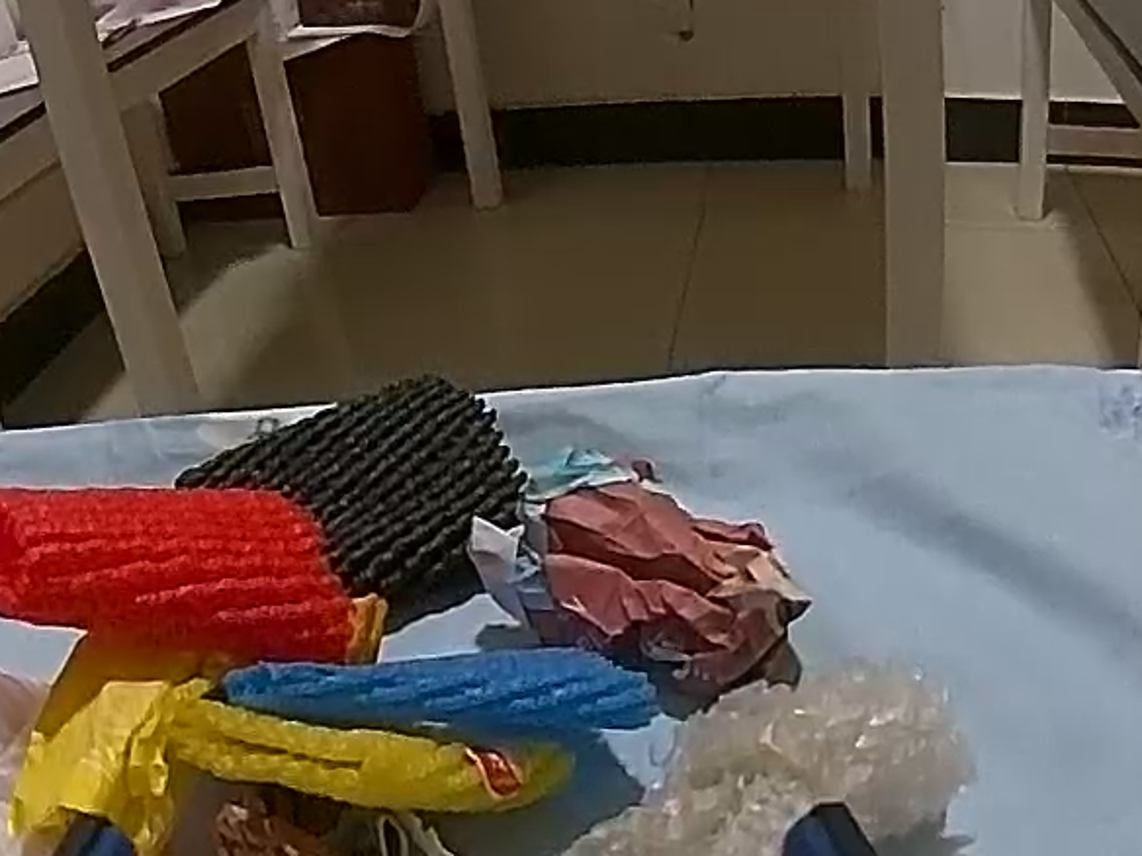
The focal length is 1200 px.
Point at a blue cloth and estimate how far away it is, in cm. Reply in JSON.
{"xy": [525, 694], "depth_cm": 25.3}
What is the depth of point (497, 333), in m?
1.548
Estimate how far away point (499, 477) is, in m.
0.354
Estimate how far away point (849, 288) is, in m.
1.500
